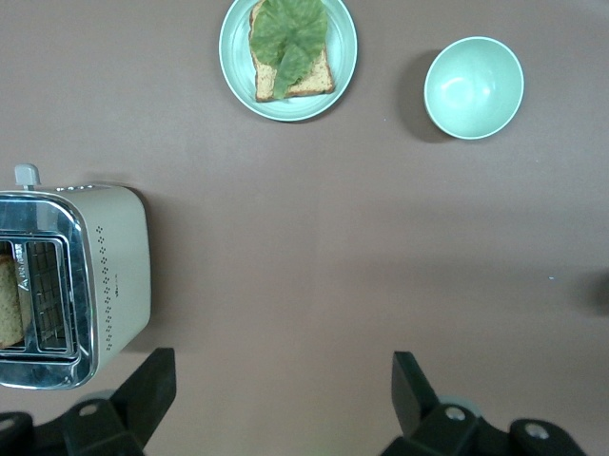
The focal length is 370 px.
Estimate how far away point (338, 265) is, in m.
0.607
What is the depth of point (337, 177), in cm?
58.1
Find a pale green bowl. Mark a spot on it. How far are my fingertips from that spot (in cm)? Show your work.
Where the fingertips would meet: pixel (284, 371), depth ≈ 16.4 cm
Pale green bowl: pixel (474, 81), depth ≈ 54.3 cm
Ahead = object depth - fingertip depth = 54.3 - 16.4 = 37.9 cm
Right of the fingertips ≈ 25.8 cm
Down from the fingertips ≈ -28.7 cm
Distance = sqrt(ahead^2 + right^2 + down^2) = sqrt(37.9^2 + 25.8^2 + (-28.7)^2) = 54.1 cm
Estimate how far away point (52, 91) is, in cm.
56.8
